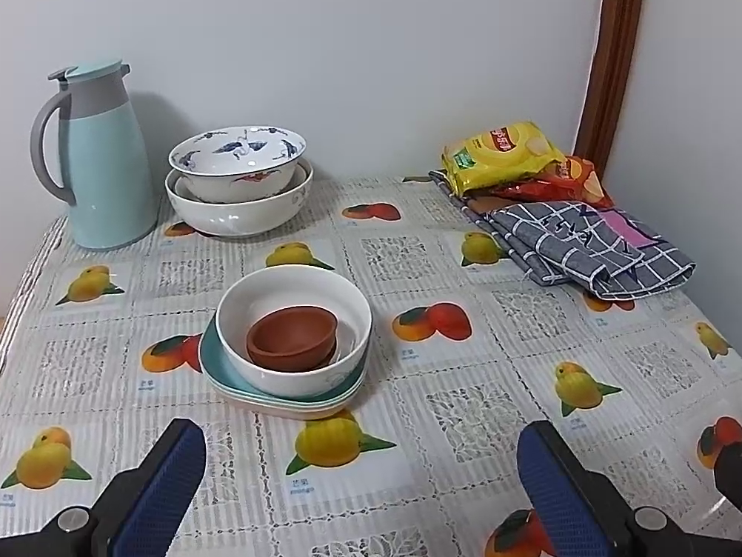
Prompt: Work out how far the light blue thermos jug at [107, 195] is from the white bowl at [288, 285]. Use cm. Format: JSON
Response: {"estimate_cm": 30}

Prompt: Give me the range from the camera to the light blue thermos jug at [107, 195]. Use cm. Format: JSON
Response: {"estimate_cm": 49}

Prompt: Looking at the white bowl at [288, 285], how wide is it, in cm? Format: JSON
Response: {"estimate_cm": 12}

